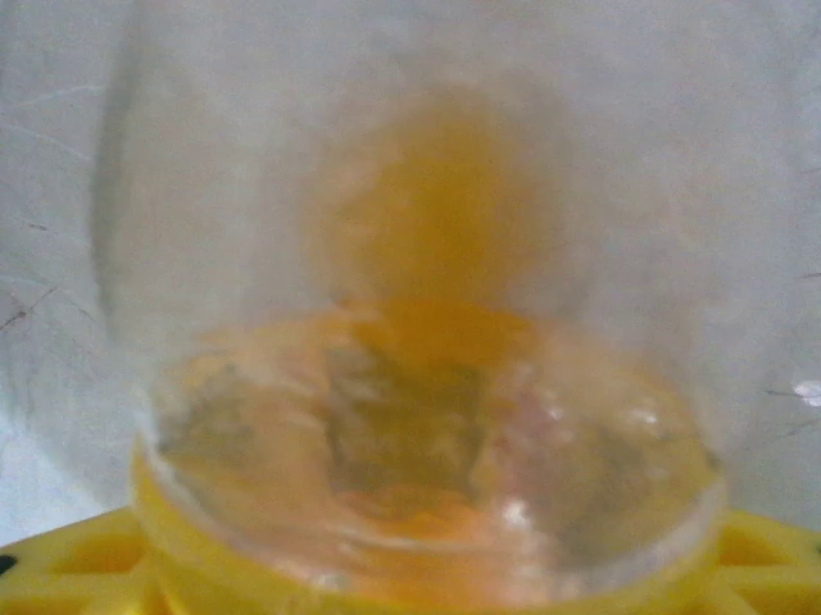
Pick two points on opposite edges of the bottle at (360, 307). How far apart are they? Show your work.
Physical span: about 12.4 cm
Opposite edges: (105, 307), (762, 307)
Span in pixels = 762 - 105 = 657 px
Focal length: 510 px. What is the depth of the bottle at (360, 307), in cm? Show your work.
Distance = focal length * physical span / span in pixels = 510 * 12.4 / 657 = 9.6 cm
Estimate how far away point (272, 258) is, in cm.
9.6
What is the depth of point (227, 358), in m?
0.099
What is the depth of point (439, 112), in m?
0.081
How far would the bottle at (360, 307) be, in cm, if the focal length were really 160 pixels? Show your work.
Distance = focal length * physical span / span in pixels = 160 * 12.4 / 657 = 3.0 cm
